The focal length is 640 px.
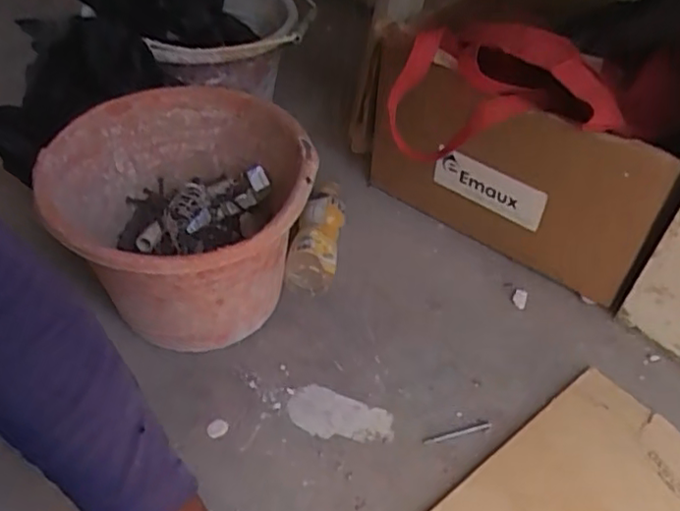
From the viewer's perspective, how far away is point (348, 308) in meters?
0.77

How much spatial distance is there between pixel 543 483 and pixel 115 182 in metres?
0.55

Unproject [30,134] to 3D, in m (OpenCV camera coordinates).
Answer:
(-0.324, -0.127, 0.669)

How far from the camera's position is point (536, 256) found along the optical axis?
2.617 ft

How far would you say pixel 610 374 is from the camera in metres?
0.70

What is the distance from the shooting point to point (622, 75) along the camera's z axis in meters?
0.77

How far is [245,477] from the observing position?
0.61 meters

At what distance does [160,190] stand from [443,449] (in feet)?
1.44

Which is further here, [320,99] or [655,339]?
[320,99]

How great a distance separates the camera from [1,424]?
36.6 centimetres

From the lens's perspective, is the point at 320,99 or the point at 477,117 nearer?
the point at 477,117

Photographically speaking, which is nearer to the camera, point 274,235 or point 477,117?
point 274,235

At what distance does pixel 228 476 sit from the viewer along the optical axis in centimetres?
61.0

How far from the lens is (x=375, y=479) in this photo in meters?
0.61

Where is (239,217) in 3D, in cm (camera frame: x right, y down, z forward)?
(-11.8, -4.4, 74.7)

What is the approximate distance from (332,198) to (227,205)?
5.28 inches

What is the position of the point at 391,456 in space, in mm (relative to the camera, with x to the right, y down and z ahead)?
(51, 199, 632)

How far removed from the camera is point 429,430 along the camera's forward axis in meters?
0.65

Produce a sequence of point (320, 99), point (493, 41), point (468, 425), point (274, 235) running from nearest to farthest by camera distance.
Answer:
1. point (274, 235)
2. point (468, 425)
3. point (493, 41)
4. point (320, 99)

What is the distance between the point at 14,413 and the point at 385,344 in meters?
0.45

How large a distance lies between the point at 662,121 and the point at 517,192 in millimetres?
214

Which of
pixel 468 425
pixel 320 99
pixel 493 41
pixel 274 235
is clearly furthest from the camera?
pixel 320 99

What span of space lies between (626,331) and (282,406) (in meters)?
0.41
